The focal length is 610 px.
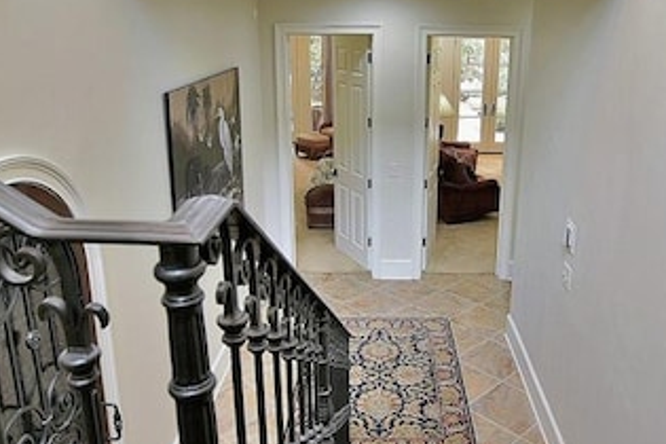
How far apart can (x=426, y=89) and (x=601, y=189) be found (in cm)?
312

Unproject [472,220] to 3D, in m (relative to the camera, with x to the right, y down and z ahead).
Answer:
(1.83, -0.03, 7.81)

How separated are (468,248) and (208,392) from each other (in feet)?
20.5

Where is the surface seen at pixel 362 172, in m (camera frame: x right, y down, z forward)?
(0.31, -0.51, 6.06)

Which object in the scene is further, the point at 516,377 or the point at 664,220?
the point at 516,377

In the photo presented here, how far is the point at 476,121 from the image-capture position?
11.3 meters

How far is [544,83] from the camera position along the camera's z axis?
155 inches

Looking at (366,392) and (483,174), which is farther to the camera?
(483,174)

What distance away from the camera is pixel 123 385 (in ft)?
9.62

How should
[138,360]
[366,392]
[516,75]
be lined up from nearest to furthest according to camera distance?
[138,360] → [366,392] → [516,75]

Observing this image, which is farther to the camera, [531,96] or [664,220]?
[531,96]

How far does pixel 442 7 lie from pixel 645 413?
407 centimetres

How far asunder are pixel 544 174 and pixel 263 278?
10.1ft

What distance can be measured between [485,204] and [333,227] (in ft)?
6.58

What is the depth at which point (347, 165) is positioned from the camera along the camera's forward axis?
6.33 m

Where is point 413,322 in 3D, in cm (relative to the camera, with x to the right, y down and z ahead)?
(71, 85, 530)

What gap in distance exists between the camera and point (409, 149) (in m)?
5.78

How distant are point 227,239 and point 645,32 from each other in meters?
2.04

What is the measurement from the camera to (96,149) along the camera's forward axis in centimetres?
261

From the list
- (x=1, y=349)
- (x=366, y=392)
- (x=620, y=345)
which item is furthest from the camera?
(x=366, y=392)

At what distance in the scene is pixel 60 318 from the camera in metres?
0.81

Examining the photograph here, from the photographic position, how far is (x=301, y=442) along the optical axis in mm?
1728

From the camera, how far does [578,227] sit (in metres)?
3.09
